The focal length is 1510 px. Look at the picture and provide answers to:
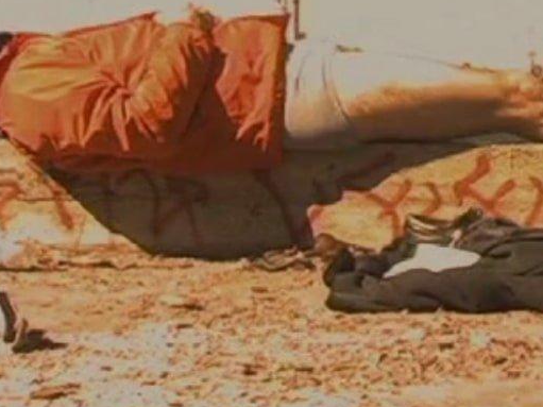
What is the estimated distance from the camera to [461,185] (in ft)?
20.2

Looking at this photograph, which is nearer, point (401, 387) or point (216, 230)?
point (401, 387)

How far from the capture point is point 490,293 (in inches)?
221

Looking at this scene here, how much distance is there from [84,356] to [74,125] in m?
0.96

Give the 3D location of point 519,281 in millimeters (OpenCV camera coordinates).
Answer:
(928, 292, 5629)

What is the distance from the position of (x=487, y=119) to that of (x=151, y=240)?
4.82ft

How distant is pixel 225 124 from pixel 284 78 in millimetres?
319

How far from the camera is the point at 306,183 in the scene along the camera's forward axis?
620cm

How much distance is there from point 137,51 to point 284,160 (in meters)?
0.74

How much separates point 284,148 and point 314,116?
179mm

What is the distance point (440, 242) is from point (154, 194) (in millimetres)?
1187

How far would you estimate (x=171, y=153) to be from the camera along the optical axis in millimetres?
5967

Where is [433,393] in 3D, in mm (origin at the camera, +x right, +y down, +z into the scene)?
(552, 652, 5161)

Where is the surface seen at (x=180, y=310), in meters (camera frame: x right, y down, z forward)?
(-0.35, 0.41, 5.85)

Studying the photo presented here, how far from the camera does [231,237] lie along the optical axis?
20.3 ft

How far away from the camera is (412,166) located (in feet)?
20.3

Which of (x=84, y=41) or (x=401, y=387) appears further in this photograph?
(x=84, y=41)

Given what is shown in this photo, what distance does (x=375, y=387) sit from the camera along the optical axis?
5225mm

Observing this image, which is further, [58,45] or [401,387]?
[58,45]

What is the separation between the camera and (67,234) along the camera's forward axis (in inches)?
246

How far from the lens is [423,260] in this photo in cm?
579
